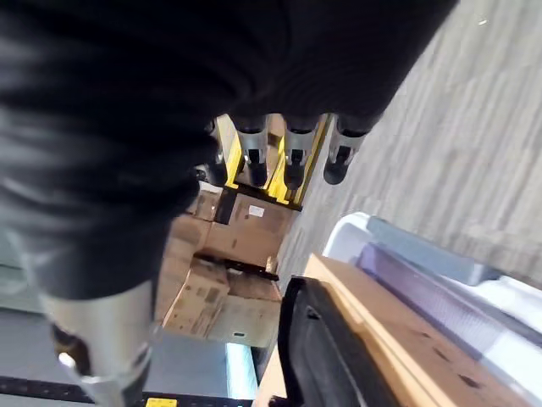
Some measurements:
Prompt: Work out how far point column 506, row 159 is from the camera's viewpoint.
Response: ~24.2 inches.

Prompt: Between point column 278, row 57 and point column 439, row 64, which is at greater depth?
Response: Point column 439, row 64.

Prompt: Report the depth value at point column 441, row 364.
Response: ~7.8 inches.

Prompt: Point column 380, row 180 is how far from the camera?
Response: ~40.1 inches.

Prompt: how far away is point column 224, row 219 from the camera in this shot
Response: ~69.1 inches.

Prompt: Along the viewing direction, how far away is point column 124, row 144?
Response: ~2.5 inches.

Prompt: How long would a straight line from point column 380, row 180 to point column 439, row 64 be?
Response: ~16.0 inches.

